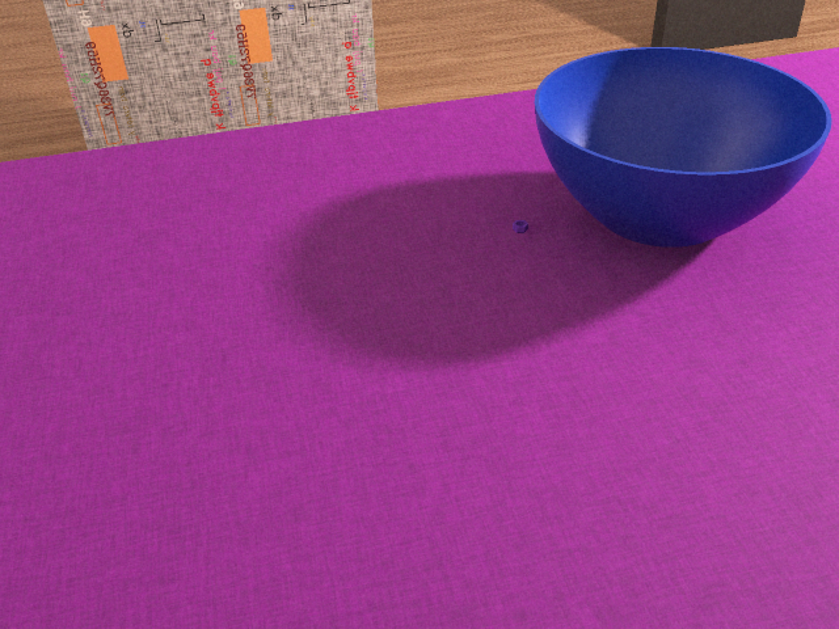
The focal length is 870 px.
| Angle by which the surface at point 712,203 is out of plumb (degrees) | 19 |
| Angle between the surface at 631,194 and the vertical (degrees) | 18 |
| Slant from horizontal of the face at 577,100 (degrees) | 68 |
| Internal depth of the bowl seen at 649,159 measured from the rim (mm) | 107 |
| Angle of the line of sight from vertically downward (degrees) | 51 |
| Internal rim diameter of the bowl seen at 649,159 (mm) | 251 |
